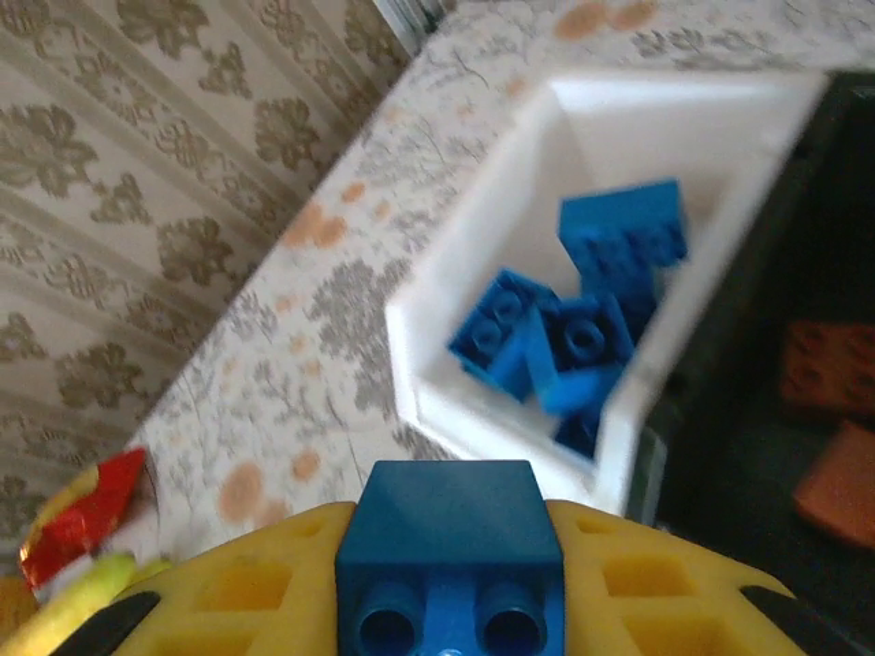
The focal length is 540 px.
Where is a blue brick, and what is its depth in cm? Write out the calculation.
Position in the image: (579, 349)
Edges: (565, 300), (594, 406)
Size in the image = √((594 − 565)² + (406 − 300)²) = 110 px
Actual size ≈ 4.3 cm
Depth = focal length × actual size ÷ size in the image = 540 × 4.3 ÷ 110 = 21.1 cm
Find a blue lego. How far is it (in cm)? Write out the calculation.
Position in the image: (447, 566)
Edges: (337, 558), (562, 558)
Size in the image = 562 − 337 = 225 px
Actual size ≈ 3.0 cm
Depth = focal length × actual size ÷ size in the image = 540 × 3.0 ÷ 225 = 7.2 cm
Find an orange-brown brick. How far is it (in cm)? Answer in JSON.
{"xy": [827, 356], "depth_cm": 19.1}
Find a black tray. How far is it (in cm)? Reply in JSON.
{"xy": [740, 457], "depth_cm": 20.5}
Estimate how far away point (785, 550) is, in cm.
18.5
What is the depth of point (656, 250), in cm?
21.6
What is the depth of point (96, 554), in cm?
38.4
